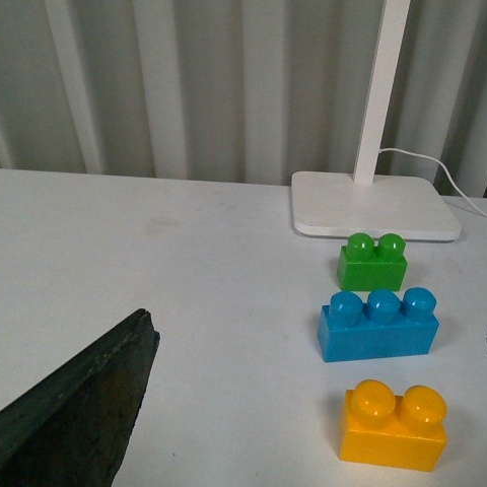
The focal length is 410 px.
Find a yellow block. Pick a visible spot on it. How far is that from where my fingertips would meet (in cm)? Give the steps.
Where the fingertips would meet: pixel (315, 334), depth ≈ 10.2 cm
Yellow block: pixel (394, 427), depth ≈ 25.7 cm
Forward = object depth − fingertip depth = 25.7 − 10.2 = 15.5 cm
Right of the fingertips ≈ 6.4 cm
Down from the fingertips ≈ 9.2 cm
Straight-line distance = √(forward² + right² + down²) = √(15.5² + 6.4² + 9.2²) = 19.1 cm
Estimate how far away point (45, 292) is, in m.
0.419
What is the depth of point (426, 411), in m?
0.249
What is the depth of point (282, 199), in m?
0.624
